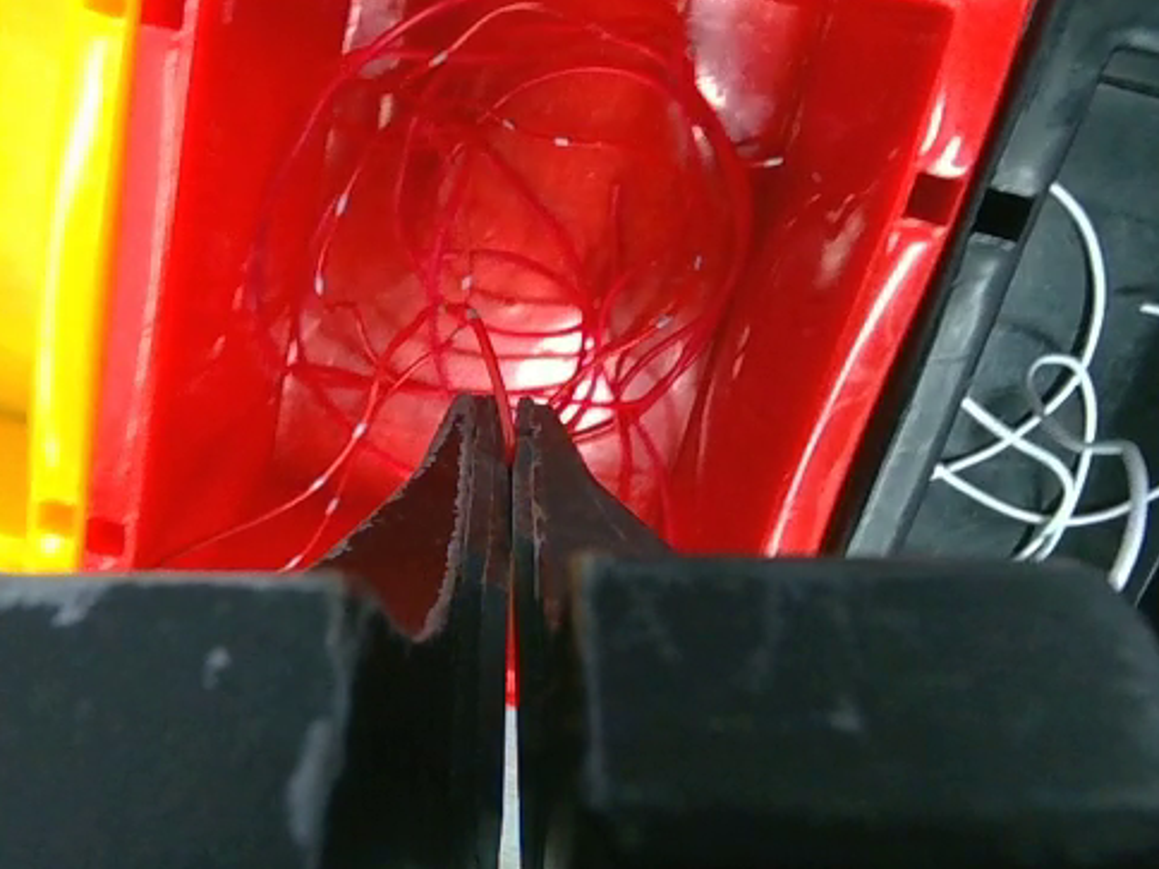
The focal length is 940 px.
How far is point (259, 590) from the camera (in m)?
0.035
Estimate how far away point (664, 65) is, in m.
0.200
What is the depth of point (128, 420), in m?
0.152
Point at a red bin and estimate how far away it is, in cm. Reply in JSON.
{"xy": [741, 130], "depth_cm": 20.4}
